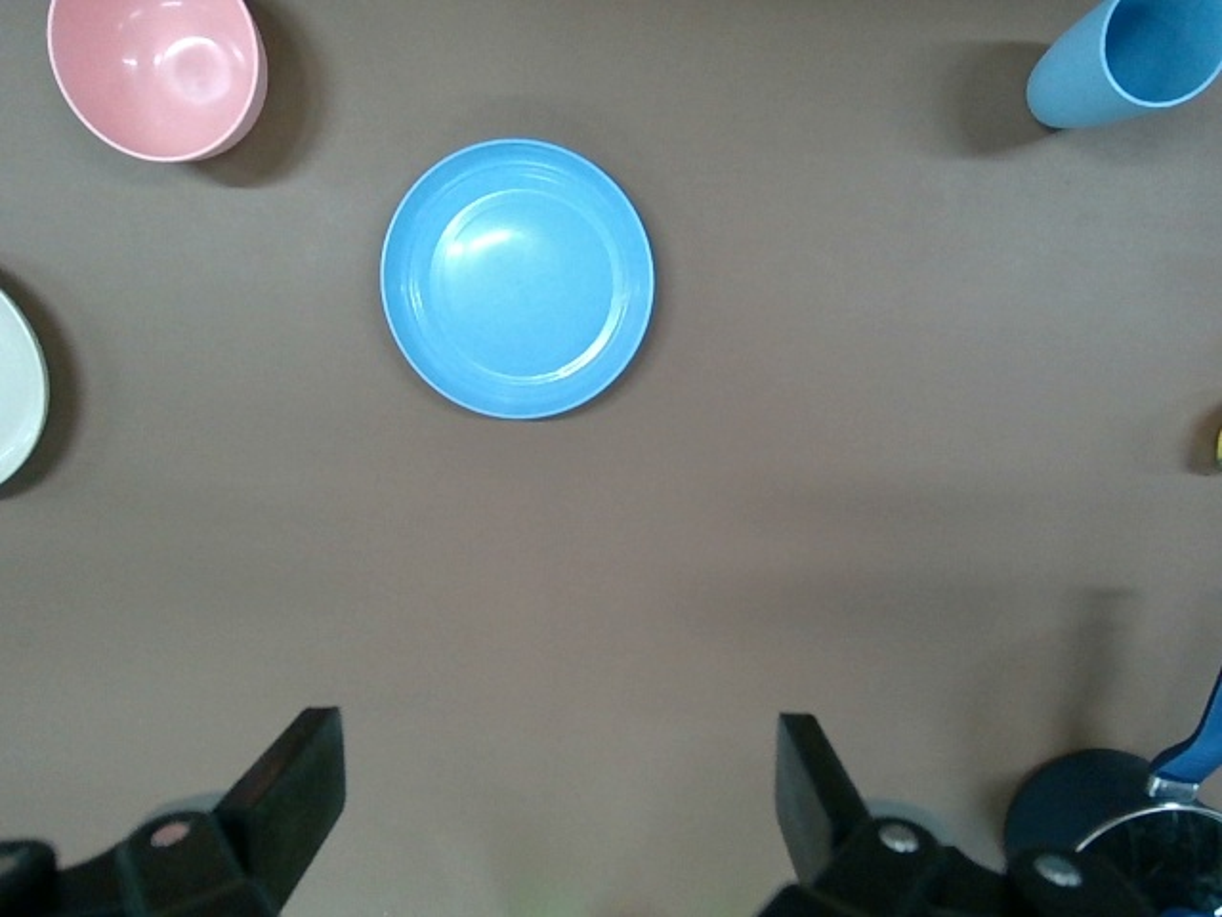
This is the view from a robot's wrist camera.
Would the horizontal pixel coordinate of the centre be larger than that of the pink bowl located at (163, 77)?

yes

Which side of the pink bowl located at (163, 77) do I nudge, right or left, so it ends up closer to the middle of the image?

left

